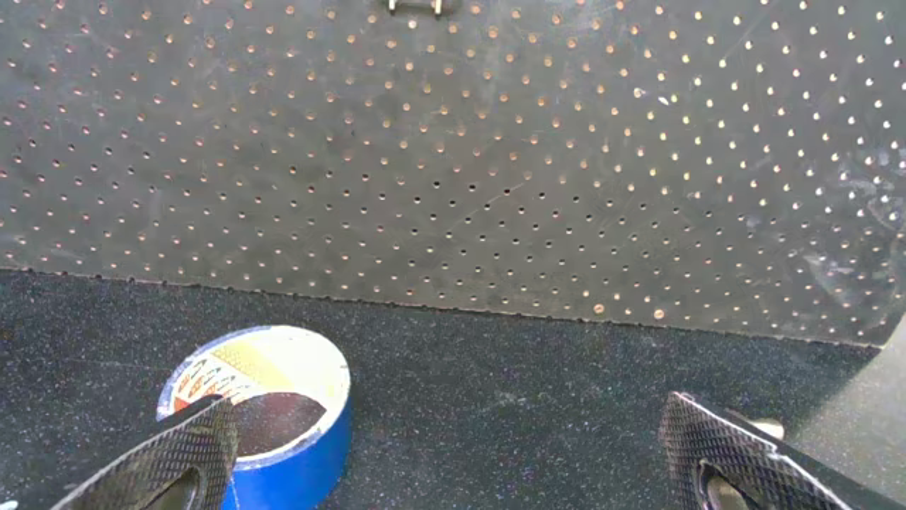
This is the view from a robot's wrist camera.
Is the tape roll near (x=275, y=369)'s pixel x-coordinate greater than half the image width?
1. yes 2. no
2
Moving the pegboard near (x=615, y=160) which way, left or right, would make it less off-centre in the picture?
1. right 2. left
2
